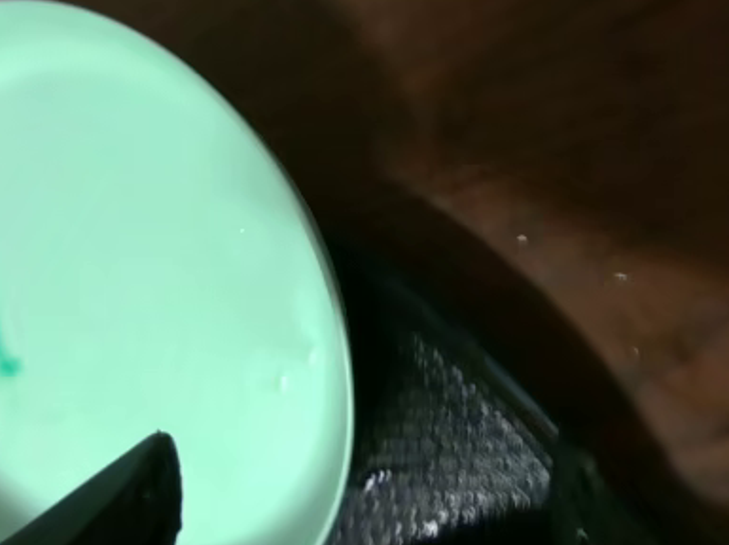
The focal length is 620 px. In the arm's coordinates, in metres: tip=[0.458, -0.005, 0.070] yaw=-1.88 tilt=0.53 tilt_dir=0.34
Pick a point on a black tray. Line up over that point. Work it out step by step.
Black tray: pixel (444, 527)
Where the gripper would land: (447, 389)
Error right in the picture ≈ -0.001 m
Error up in the picture ≈ -0.037 m
Picture right, in the arm's axes = (cos(yaw), sin(yaw)) = (cos(-1.88), sin(-1.88)) = (-0.304, -0.953)
Picture up, in the arm's axes = (-sin(yaw), cos(yaw)) = (0.953, -0.304)
Move = error right × picture right + error up × picture up = -0.001 × (-0.304, -0.953) + (-0.037) × (0.953, -0.304) = (-0.035, 0.012) m
Goal = tip + move = (0.458, -0.005) + (-0.035, 0.012) = (0.423, 0.007) m
Distance to move = √((-0.035)² + 0.012²) = 0.037 m
Lined up already (within 0.02 m)? 0.037 ≥ 0.02, so no
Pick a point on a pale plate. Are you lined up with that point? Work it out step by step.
Pale plate: pixel (78, 290)
Where the gripper would land: (447, 389)
Error right in the picture ≈ -0.091 m
Error up in the picture ≈ 0.026 m
Picture right, in the arm's axes = (cos(yaw), sin(yaw)) = (cos(-1.88), sin(-1.88)) = (-0.304, -0.953)
Picture up, in the arm's axes = (-sin(yaw), cos(yaw)) = (0.953, -0.304)
Move = error right × picture right + error up × picture up = -0.091 × (-0.304, -0.953) + 0.026 × (0.953, -0.304) = (0.052, 0.079) m
Goal = tip + move = (0.458, -0.005) + (0.052, 0.079) = (0.510, 0.074) m
Distance to move = √(0.052² + 0.079²) = 0.095 m
Lined up (within 0.02 m)? 0.095 ≥ 0.02, so no
